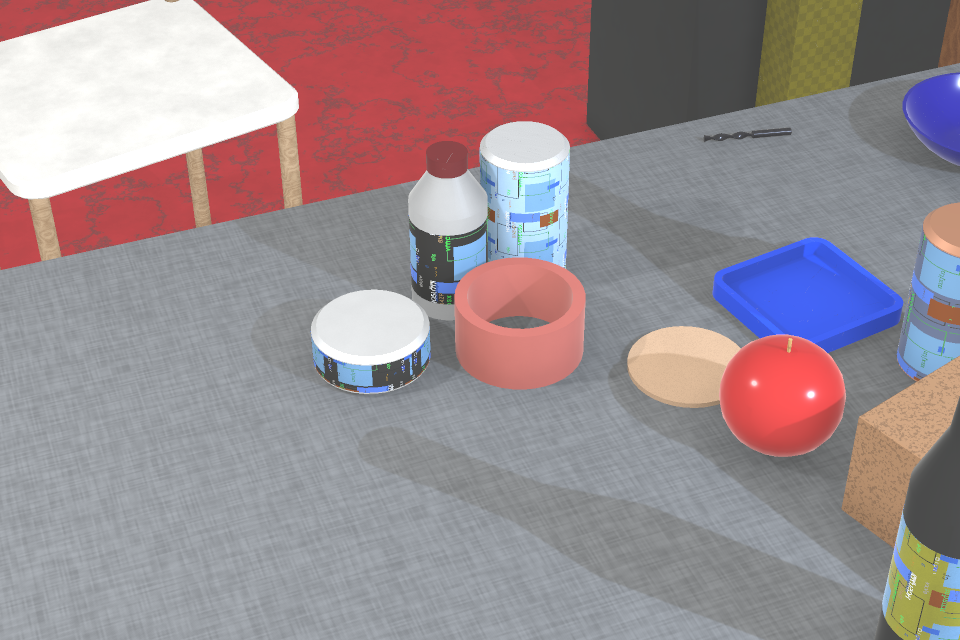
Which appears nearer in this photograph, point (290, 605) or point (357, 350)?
point (290, 605)

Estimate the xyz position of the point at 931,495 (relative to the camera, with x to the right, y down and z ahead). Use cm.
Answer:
(23.7, 9.2, 83.1)

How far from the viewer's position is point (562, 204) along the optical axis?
1168 millimetres

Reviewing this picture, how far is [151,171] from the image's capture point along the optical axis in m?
2.996

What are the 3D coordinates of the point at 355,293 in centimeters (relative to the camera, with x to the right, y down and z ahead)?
(-9.1, -1.9, 115.6)

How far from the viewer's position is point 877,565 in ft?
3.247

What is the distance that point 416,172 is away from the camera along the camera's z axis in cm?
298.8

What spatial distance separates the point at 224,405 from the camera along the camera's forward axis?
1112 mm

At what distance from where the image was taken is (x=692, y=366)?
3.730 ft

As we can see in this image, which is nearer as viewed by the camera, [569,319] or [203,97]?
[569,319]

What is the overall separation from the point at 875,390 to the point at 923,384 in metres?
0.121

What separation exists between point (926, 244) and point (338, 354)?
409mm

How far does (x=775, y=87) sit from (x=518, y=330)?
5.463 ft

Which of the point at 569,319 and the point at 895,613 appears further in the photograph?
the point at 569,319

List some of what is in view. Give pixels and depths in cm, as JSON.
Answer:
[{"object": "can", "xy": [371, 341], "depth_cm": 111.2}]

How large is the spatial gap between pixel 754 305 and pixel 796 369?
0.176 m

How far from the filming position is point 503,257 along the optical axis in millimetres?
1184

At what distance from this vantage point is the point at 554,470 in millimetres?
1059
